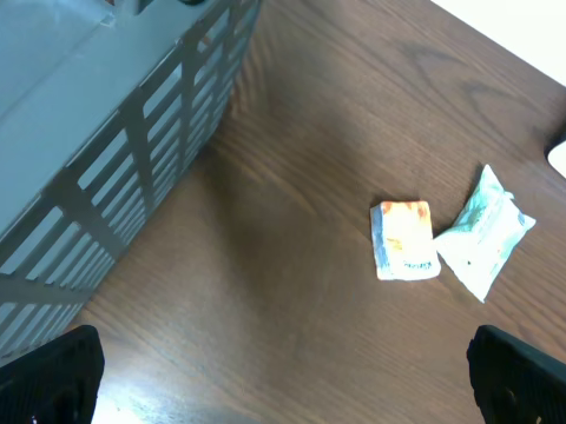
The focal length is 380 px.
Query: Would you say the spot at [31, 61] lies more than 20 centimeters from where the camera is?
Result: Yes.
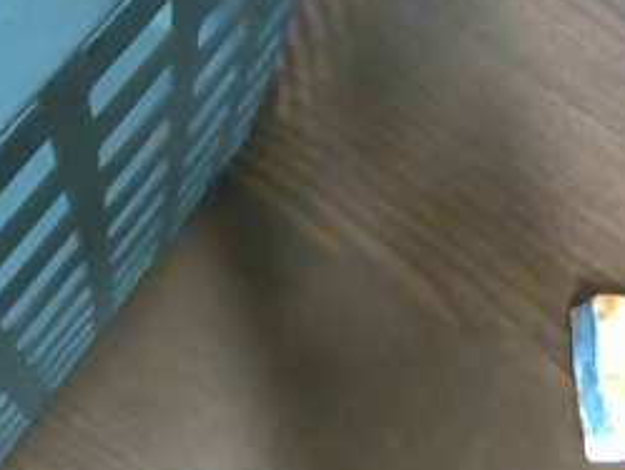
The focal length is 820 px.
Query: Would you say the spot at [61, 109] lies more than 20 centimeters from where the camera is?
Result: No.
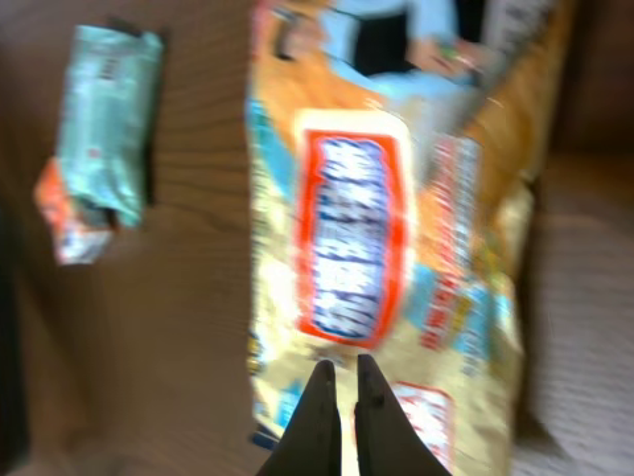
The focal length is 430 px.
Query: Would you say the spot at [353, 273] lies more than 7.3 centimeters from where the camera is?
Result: Yes.
